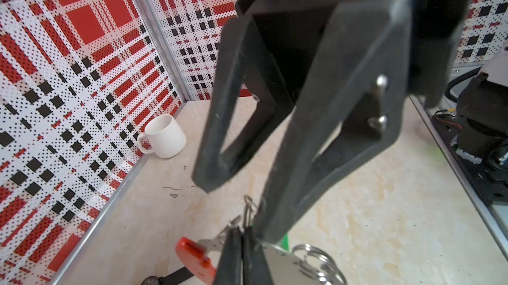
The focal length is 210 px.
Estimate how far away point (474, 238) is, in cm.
29.9
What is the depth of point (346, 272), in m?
0.306
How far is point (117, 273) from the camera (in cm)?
38.7
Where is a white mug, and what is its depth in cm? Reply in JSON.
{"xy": [163, 132], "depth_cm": 54.2}
